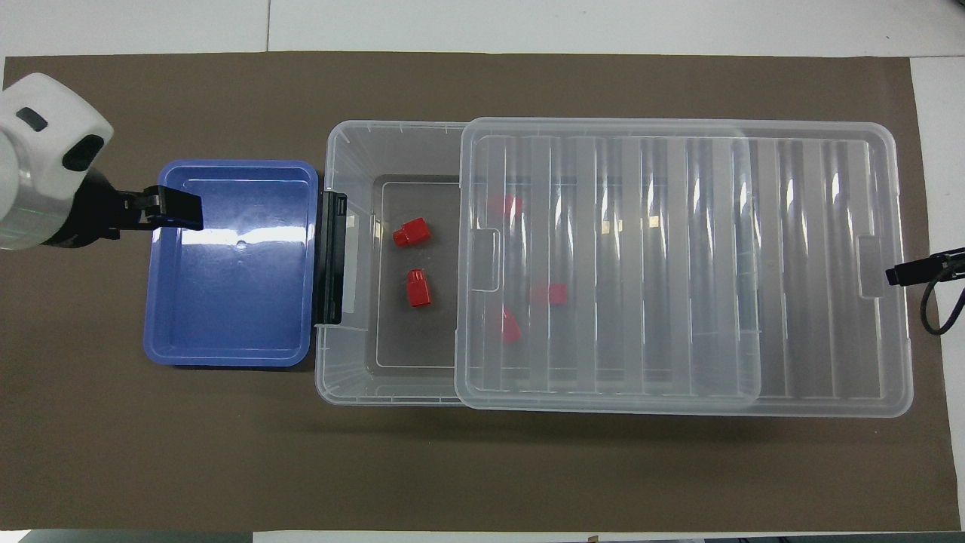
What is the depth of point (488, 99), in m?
0.89
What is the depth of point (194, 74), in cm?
89.6
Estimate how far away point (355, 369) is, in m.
0.83
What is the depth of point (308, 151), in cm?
88.1
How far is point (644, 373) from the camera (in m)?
0.66
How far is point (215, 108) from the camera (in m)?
0.89
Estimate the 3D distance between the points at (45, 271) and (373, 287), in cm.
54.6
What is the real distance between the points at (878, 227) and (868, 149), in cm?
10.4
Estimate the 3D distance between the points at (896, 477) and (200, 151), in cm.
125.4
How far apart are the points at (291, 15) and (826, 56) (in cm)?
93.9
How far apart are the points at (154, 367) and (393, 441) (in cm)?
40.4
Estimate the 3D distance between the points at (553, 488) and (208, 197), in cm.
74.4
